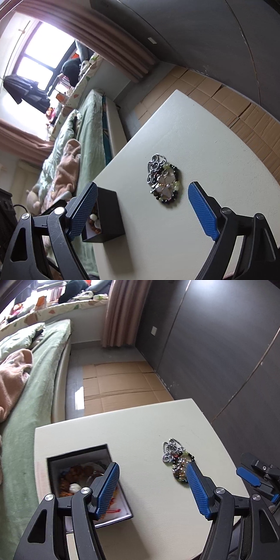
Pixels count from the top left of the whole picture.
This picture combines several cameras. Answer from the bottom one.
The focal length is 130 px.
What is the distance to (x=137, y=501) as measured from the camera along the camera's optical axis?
0.637ft

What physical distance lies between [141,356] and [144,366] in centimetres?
25.5

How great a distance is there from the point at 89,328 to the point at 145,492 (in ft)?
5.448

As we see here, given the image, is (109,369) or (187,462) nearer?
(187,462)

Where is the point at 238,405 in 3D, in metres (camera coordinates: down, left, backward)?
(-0.079, -0.478, -0.513)

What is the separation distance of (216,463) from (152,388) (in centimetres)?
88.4

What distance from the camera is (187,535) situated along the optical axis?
0.157 metres

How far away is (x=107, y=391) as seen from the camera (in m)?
0.970

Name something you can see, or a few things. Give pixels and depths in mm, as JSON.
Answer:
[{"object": "black jewelry box", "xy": [79, 452], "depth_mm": 179}, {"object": "white worktop", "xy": [138, 430], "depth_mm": 282}]

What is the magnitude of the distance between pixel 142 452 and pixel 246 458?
0.185 metres

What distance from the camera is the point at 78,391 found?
92.7cm

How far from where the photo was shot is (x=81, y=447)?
0.237m

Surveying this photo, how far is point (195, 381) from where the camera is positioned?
0.770m

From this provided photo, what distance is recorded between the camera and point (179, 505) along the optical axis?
0.644 ft

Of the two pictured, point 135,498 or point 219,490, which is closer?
point 219,490

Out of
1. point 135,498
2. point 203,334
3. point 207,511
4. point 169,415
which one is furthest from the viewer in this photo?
point 203,334

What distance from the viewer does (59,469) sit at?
0.566ft

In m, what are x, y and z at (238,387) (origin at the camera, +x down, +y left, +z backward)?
(-0.166, -0.468, -0.498)
